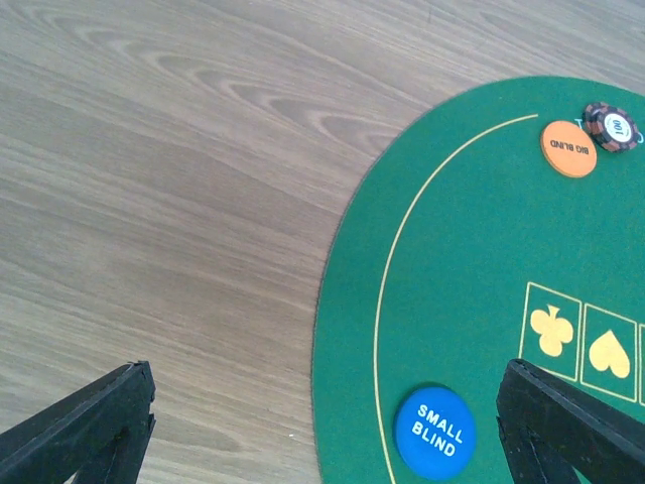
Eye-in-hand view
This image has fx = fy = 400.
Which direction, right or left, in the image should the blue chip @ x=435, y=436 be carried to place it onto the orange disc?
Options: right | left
right
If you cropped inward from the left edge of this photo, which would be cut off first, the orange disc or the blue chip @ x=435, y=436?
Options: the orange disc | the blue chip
the blue chip
